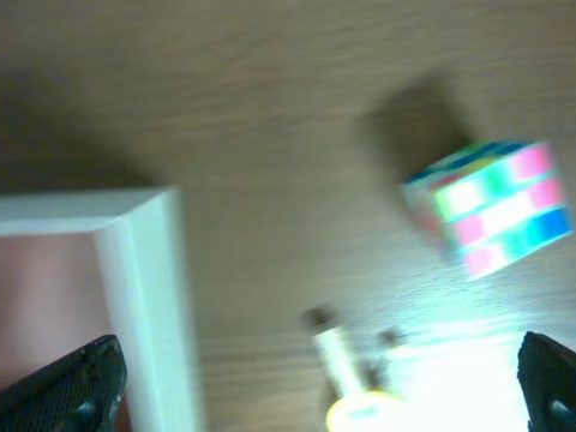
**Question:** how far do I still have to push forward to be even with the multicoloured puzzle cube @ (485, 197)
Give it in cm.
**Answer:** About 11.6 cm

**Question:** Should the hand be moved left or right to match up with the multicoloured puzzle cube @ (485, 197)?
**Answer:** Right

